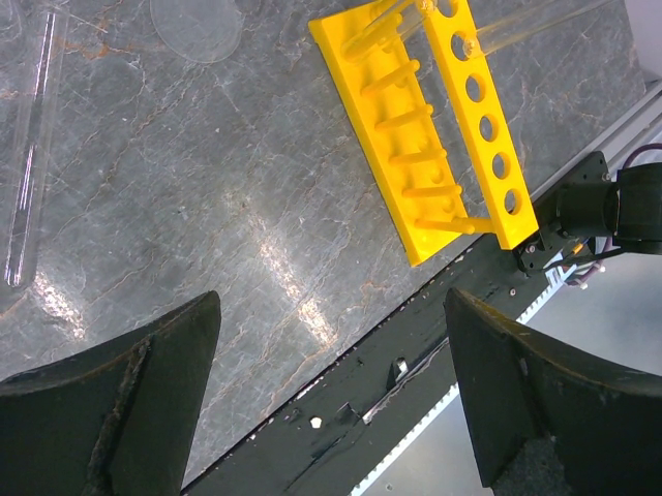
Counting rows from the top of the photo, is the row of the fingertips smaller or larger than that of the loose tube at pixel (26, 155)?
Larger
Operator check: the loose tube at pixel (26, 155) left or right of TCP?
Left
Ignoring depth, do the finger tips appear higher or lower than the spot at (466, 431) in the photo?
Higher
